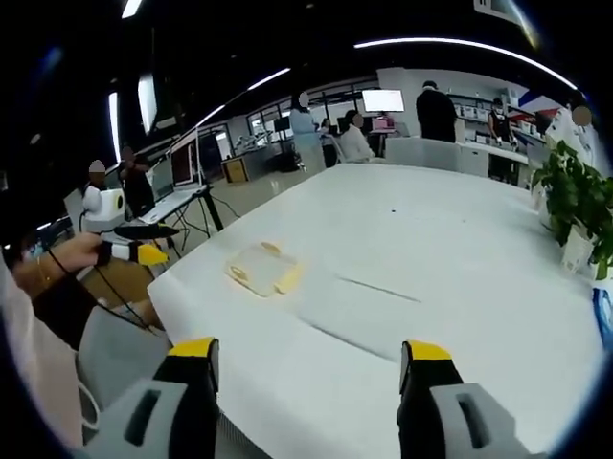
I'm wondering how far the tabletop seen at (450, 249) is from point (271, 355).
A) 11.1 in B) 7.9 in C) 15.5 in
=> C)
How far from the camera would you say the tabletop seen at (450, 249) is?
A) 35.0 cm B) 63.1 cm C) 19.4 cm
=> A)
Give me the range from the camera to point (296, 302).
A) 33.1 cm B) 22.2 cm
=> A)
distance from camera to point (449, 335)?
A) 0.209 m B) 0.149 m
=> A)
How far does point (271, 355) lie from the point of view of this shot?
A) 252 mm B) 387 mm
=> A)
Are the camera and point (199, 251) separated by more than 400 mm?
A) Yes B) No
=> A)
